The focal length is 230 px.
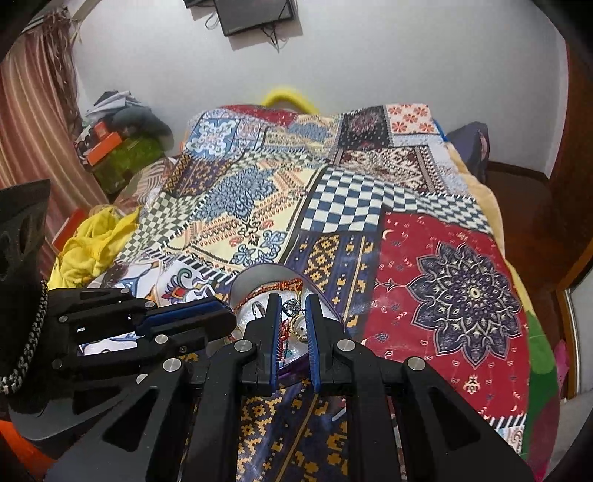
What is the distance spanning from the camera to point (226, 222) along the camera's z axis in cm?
27.1

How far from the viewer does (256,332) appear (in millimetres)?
88

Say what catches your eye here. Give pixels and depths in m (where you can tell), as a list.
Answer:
- wall screen (256, 14)
- dark ornate charm (291, 306): 0.167 m

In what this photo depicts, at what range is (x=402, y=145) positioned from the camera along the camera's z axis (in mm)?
451

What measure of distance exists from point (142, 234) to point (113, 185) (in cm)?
138.7

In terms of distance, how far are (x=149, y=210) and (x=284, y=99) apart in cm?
105.6

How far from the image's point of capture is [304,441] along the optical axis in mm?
108

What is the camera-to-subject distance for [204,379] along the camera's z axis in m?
0.06

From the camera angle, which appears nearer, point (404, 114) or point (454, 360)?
point (454, 360)

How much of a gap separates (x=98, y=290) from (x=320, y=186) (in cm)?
26.5

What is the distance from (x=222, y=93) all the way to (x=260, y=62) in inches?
12.82

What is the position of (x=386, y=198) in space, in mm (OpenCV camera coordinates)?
(118, -56, 258)

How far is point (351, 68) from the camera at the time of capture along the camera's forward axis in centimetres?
92.8

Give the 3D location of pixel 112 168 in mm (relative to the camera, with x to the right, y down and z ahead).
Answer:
(-1223, -528, 1171)

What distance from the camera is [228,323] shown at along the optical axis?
0.424ft

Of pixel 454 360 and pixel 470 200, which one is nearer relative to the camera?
pixel 454 360

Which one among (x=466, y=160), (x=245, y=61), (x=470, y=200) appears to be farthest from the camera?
(x=245, y=61)

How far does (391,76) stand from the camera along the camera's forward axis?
896 mm
